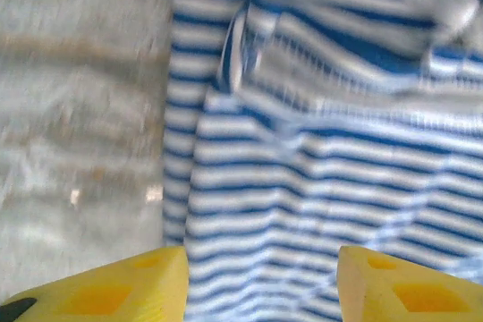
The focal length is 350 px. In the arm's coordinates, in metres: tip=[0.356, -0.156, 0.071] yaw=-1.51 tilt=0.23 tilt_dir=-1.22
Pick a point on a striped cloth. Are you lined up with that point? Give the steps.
Striped cloth: at (326, 131)
Where the gripper would land: (232, 171)
Offset right in the picture ~ 0.036 m
Offset up in the picture ~ 0.017 m
Picture right, in the arm's axes = (cos(yaw), sin(yaw)) = (cos(-1.51), sin(-1.51)) = (0.061, -0.998)
Picture up, in the arm's axes = (-sin(yaw), cos(yaw)) = (0.998, 0.061)
Move = offset right * picture right + offset up * picture up = 0.036 * (0.061, -0.998) + 0.017 * (0.998, 0.061) = (0.019, -0.035) m
New position = tip + move = (0.356, -0.156) + (0.019, -0.035) = (0.375, -0.191) m
Length of the move = sqrt(0.019**2 + (-0.035)**2) = 0.040 m
Lined up (within 0.02 m)? 0.040 >= 0.02, so no
